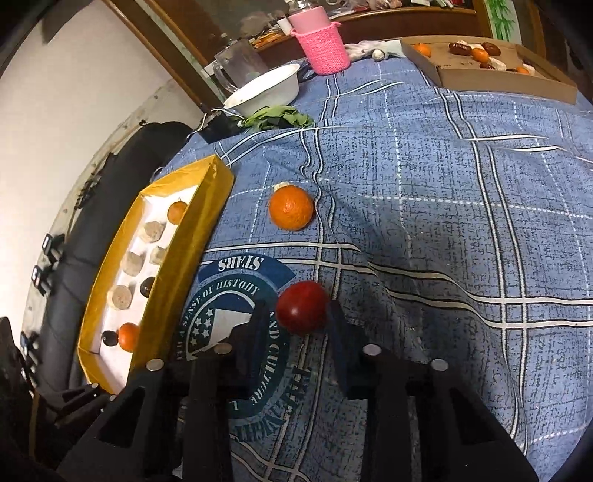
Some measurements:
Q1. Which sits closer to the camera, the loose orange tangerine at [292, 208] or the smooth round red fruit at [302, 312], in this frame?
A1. It looks like the smooth round red fruit is nearer.

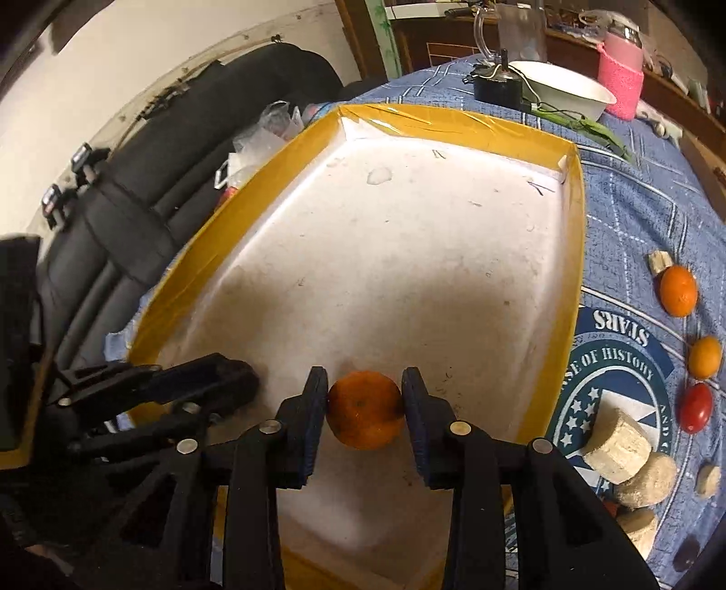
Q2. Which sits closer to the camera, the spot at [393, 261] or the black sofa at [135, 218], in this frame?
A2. It looks like the spot at [393, 261] is nearer.

